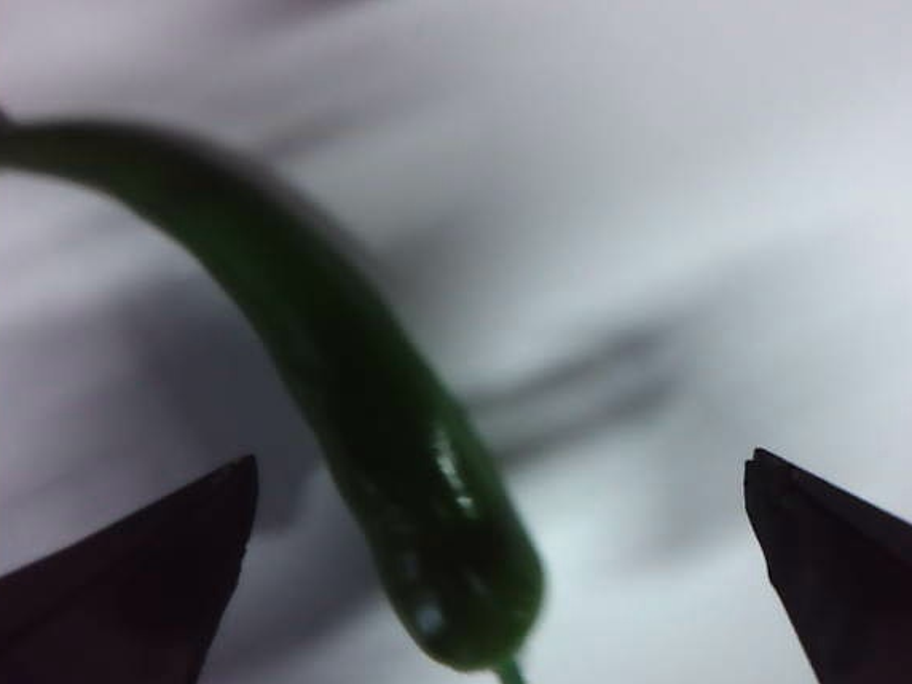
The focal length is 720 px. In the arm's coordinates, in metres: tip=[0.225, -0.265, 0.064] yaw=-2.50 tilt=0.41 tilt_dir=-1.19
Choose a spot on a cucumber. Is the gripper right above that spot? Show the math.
Cucumber: pixel (383, 444)
Where the gripper would land: (490, 456)
Error right in the image ≈ -0.023 m
Error up in the image ≈ 0.005 m
Image right, in the arm's axes = (cos(yaw), sin(yaw)) = (cos(-2.50), sin(-2.50)) = (-0.801, -0.598)
Image up, in the arm's axes = (-sin(yaw), cos(yaw)) = (0.598, -0.801)
Move = error right · image right + error up · image up = -0.023 · (-0.801, -0.598) + 0.005 · (0.598, -0.801) = (0.021, 0.010) m
Target = tip + move = (0.225, -0.265) + (0.021, 0.010) = (0.246, -0.255) m
Length of the move = √(0.021² + 0.010²) = 0.023 m
Lined up (within 0.02 m)? 0.023 ≥ 0.02, so no
